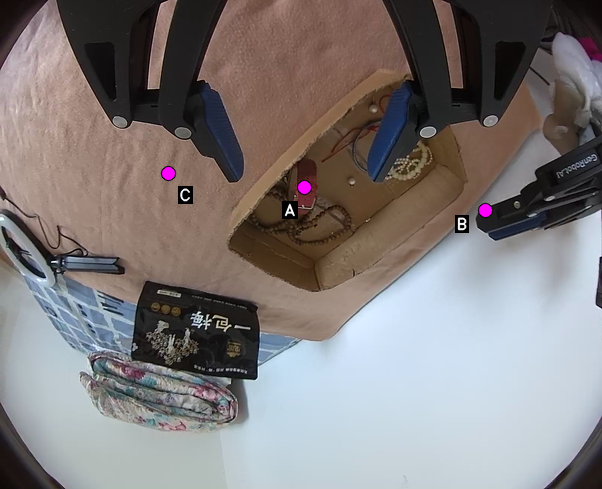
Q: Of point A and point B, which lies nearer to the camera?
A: Point B
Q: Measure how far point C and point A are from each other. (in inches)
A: 6.5 in
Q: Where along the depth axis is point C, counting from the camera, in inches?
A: 9.2 in
